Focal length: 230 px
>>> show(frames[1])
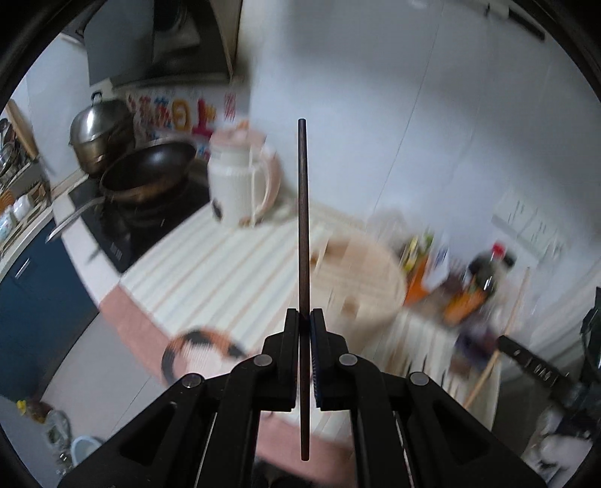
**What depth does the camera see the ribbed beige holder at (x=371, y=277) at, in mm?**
approx. 286 mm

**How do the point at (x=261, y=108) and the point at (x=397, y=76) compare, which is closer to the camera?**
the point at (x=397, y=76)

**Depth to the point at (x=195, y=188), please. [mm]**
approx. 664 mm

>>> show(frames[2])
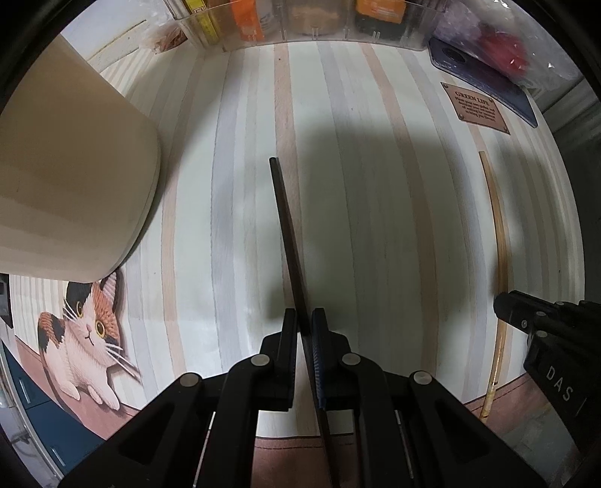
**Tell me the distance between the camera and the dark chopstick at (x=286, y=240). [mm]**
approx. 133 mm

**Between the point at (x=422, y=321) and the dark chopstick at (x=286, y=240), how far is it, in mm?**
approx. 97 mm

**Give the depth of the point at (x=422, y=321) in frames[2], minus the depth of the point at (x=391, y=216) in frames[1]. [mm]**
-369 mm

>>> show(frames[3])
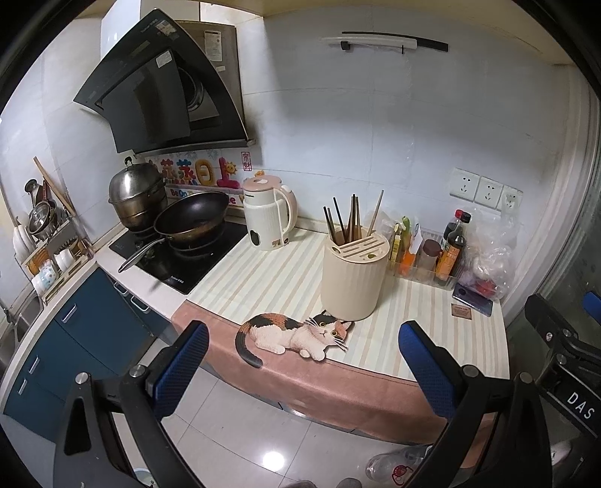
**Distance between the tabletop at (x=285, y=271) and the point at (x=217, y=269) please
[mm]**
approx. 231 mm

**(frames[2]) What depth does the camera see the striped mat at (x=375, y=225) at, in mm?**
approx. 131 mm

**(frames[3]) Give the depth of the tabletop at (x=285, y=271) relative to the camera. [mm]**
approx. 726 mm

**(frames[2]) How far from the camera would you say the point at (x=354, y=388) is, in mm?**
approx. 64 mm

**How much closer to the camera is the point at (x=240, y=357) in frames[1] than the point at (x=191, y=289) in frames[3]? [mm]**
293 mm

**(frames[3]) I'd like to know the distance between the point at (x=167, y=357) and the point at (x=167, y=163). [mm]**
approx. 1250 mm

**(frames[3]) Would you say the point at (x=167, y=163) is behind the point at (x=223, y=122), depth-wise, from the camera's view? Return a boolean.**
true

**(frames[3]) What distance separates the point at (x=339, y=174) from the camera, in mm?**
approx. 718 mm

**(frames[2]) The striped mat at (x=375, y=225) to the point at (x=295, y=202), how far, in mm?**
approx. 50 mm

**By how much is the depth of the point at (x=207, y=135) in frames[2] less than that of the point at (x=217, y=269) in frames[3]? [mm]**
596 mm

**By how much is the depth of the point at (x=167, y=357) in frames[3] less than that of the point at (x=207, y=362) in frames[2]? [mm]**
55 mm

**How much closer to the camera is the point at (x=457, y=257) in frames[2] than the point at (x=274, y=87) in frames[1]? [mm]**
312 mm

